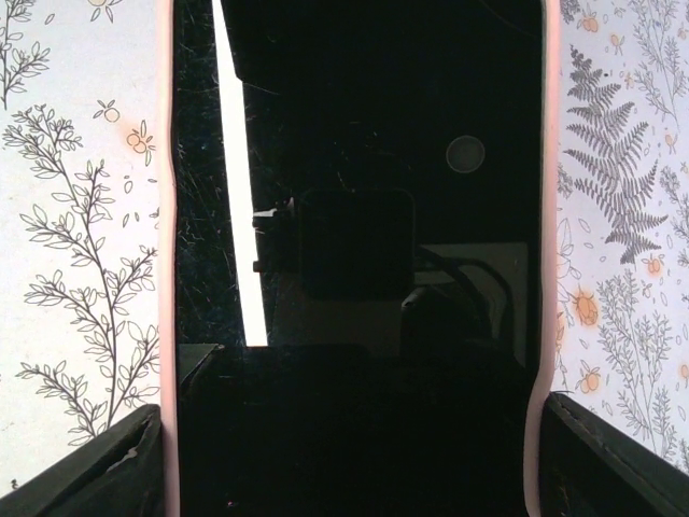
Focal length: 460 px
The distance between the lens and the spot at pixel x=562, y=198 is 30 centimetres.
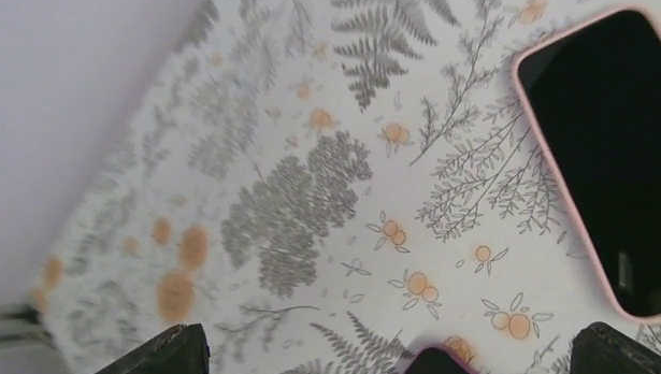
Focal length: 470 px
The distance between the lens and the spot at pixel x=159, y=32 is 41 centimetres.
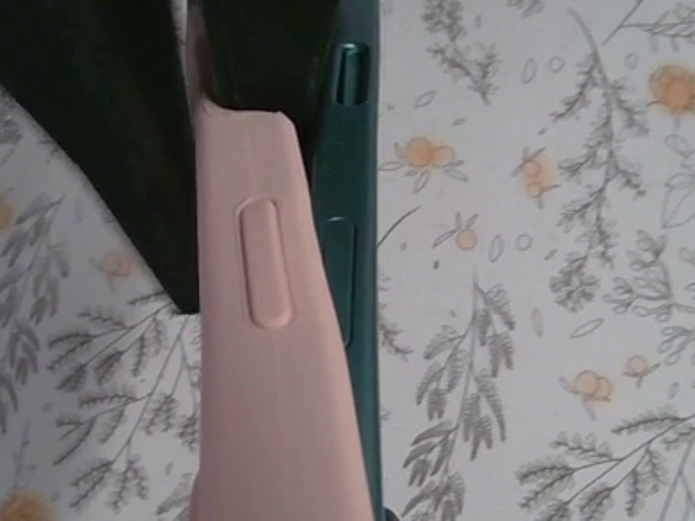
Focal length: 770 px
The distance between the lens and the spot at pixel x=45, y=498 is 31 centimetres.
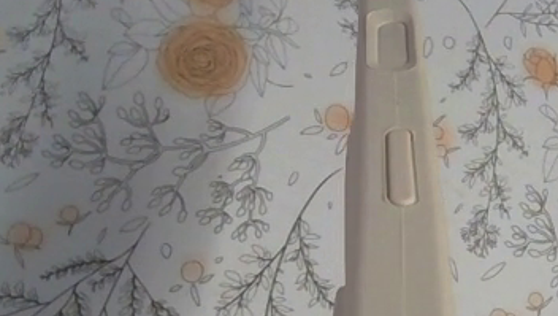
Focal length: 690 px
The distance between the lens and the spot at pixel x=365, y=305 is 8 centimetres.
